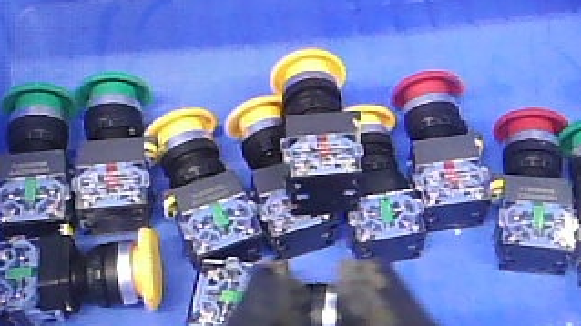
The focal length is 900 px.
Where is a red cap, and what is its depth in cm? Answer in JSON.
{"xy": [532, 117], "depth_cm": 44.7}
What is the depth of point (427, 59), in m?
0.506
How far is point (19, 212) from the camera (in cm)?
40.9
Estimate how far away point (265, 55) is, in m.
0.505
